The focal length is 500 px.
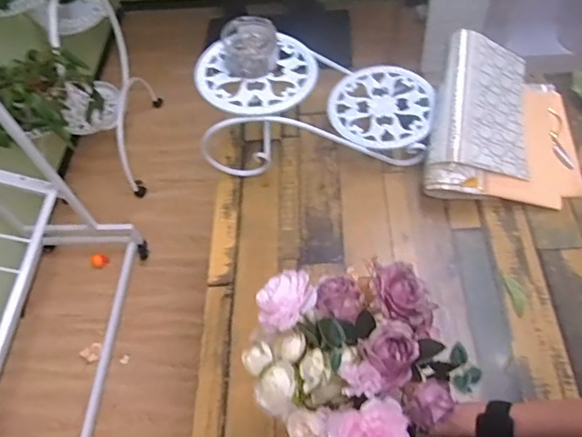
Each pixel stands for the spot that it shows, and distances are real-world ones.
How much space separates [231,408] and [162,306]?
3.212 feet

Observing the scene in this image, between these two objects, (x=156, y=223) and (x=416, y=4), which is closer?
(x=156, y=223)

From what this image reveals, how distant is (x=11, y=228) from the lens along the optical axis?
5.524 ft

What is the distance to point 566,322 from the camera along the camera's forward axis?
2.597 feet

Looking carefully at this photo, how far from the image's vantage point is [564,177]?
93.0 centimetres

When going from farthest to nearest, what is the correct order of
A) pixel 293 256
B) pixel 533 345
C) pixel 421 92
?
1. pixel 421 92
2. pixel 293 256
3. pixel 533 345

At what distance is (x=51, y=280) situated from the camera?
1789mm

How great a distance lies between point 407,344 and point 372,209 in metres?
0.497

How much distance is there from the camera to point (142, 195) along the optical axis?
193.1 cm

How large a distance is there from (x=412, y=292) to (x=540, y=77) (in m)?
0.840

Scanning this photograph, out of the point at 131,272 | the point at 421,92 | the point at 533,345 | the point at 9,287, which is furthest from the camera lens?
the point at 131,272

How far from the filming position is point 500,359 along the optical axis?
773 millimetres

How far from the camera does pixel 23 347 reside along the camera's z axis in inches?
64.45

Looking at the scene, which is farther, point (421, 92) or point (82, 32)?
point (82, 32)

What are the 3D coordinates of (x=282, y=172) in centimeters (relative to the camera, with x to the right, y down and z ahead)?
(-1.7, -9.5, 102.4)

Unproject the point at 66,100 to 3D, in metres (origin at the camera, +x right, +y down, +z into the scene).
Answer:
(-0.674, -0.354, 1.515)

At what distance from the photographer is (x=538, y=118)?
99.1cm

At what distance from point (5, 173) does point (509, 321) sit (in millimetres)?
1389

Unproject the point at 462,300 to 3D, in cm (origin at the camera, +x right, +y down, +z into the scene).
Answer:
(28.7, 13.8, 82.6)

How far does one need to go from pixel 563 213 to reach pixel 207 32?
2.169 m

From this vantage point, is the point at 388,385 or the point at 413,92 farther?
the point at 413,92

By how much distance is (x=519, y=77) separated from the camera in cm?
99.4

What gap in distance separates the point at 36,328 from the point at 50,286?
0.157m
